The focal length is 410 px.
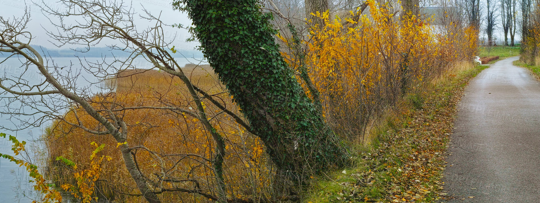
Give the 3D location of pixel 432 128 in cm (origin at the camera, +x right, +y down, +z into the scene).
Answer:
(382, 63, 1018)

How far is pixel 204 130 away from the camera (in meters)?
6.69

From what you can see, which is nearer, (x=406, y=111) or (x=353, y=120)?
(x=353, y=120)

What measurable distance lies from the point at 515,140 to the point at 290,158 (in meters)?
5.10

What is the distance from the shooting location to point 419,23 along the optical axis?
12521mm

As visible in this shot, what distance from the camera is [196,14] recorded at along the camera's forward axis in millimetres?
5772

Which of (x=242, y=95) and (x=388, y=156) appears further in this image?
(x=388, y=156)

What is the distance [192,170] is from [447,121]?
24.7 feet

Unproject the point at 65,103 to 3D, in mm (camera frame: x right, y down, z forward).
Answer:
(-2748, 30, 5344)

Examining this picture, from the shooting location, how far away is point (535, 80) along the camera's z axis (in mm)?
20700

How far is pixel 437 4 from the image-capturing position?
3343 cm

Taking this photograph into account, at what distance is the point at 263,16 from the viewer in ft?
20.0

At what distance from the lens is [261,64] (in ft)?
19.4

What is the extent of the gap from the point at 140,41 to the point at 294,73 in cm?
262

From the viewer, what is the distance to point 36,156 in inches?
438

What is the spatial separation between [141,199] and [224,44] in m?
3.86

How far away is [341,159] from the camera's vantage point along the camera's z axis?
6.95m

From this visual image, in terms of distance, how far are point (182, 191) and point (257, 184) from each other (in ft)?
3.72

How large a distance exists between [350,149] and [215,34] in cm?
335

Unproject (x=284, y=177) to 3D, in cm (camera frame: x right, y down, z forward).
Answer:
(21, 117, 643)

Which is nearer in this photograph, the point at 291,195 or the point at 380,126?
the point at 291,195

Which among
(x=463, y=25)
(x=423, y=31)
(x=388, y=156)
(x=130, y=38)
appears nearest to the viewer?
(x=130, y=38)

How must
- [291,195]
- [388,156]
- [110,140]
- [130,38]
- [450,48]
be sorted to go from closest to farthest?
1. [130,38]
2. [291,195]
3. [388,156]
4. [110,140]
5. [450,48]
